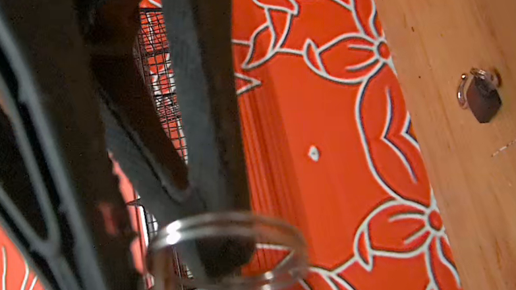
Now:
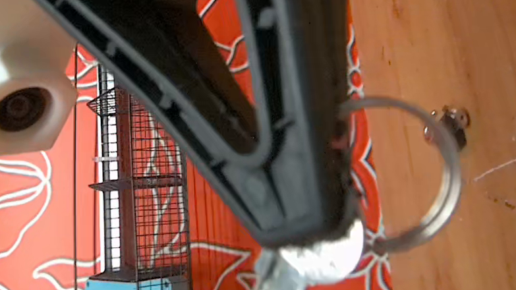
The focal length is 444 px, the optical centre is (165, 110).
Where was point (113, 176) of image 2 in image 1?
hidden
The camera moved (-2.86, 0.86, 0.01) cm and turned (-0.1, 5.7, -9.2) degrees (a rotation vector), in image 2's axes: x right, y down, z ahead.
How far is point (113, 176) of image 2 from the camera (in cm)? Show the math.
Match in image 1: hidden, so can't triangulate
Depth by eye ≈ 67.6 cm
